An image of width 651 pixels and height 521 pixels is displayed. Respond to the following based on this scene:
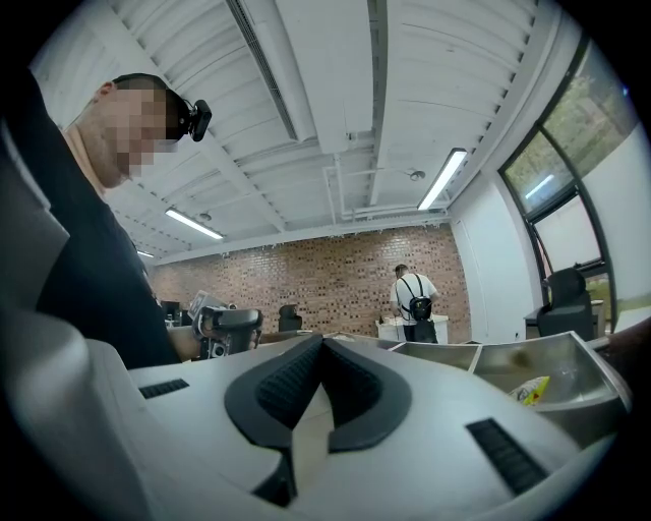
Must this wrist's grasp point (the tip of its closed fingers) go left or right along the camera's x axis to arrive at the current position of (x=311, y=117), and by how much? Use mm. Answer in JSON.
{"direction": "left", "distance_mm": 115}

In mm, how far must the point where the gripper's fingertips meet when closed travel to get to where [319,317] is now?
2662

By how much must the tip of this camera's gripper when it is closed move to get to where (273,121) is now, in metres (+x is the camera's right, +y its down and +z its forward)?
(-0.518, -1.417, 1.062)

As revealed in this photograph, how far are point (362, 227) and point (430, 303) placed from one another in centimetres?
175.9

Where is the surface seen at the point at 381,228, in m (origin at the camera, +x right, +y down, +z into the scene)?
(1.036, -0.583, 2.740)

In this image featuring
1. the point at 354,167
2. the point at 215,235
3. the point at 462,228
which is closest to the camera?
the point at 354,167

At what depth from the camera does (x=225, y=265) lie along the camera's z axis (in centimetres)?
315.9

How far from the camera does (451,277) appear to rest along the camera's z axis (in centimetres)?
229.0

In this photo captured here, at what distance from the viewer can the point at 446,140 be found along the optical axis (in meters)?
1.305

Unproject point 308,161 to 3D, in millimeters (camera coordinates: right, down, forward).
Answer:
(-221, -1232, 1724)

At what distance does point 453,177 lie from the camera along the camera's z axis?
6.310 feet

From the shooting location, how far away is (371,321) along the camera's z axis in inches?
95.23

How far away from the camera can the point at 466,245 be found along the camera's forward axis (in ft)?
6.986

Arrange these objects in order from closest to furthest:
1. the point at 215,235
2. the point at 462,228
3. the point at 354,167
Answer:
the point at 354,167 < the point at 462,228 < the point at 215,235

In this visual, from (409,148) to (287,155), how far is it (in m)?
1.486

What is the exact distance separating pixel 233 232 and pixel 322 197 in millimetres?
2202

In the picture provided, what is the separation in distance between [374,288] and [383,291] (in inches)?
6.48

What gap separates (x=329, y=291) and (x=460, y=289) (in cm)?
238.1

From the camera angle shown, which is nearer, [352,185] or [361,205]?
[352,185]

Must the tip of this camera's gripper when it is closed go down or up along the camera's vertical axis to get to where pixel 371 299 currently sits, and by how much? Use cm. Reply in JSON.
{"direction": "down", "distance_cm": 62.8}

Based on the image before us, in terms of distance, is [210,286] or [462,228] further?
[210,286]

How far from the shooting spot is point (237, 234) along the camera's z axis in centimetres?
317.8

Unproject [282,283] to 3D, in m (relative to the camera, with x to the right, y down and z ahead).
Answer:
(-0.838, 0.451, 2.838)

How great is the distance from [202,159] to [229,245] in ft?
7.072

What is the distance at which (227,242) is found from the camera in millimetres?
3254

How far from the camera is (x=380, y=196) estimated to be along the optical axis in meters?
2.435
